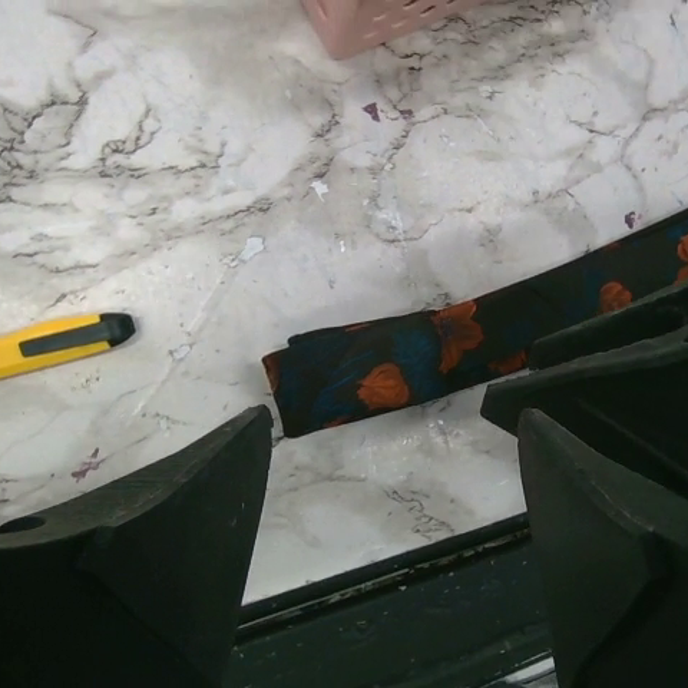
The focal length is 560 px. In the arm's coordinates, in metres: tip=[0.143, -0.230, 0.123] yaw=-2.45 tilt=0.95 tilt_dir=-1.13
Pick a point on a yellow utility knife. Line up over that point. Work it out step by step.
Yellow utility knife: pixel (56, 343)
Going straight down, the gripper lands at: (338, 404)
Error right in the picture ≈ -0.104 m
Error up in the picture ≈ 0.024 m
Picture right, in the arm's axes = (cos(yaw), sin(yaw)) = (cos(-2.45), sin(-2.45)) = (-0.770, -0.638)
Picture up, in the arm's axes = (-sin(yaw), cos(yaw)) = (0.638, -0.770)
Move = error right × picture right + error up × picture up = -0.104 × (-0.770, -0.638) + 0.024 × (0.638, -0.770) = (0.095, 0.048) m
New position = tip + move = (0.143, -0.230) + (0.095, 0.048) = (0.238, -0.182) m
Length of the move = √(0.095² + 0.048²) = 0.106 m
Lined up to begin with (within 0.02 m)? 0.106 ≥ 0.02, so no
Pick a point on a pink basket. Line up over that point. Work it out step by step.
Pink basket: pixel (351, 27)
Going straight down, the gripper lands at: (338, 404)
Error right in the picture ≈ 0.005 m
Error up in the picture ≈ 0.153 m
Picture right, in the arm's axes = (cos(yaw), sin(yaw)) = (cos(-2.45), sin(-2.45)) = (-0.770, -0.638)
Picture up, in the arm's axes = (-sin(yaw), cos(yaw)) = (0.638, -0.770)
Move = error right × picture right + error up × picture up = 0.005 × (-0.770, -0.638) + 0.153 × (0.638, -0.770) = (0.094, -0.121) m
New position = tip + move = (0.143, -0.230) + (0.094, -0.121) = (0.237, -0.351) m
Length of the move = √(0.094² + (-0.121)²) = 0.153 m
Lined up to begin with (within 0.02 m)? 0.153 ≥ 0.02, so no
